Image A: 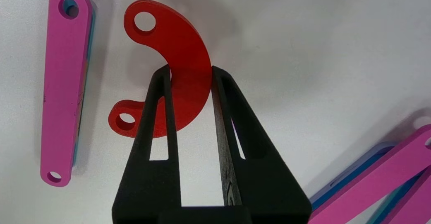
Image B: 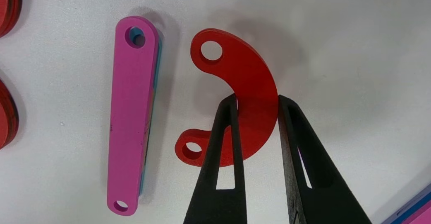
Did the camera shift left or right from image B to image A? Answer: Right
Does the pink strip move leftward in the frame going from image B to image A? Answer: Yes
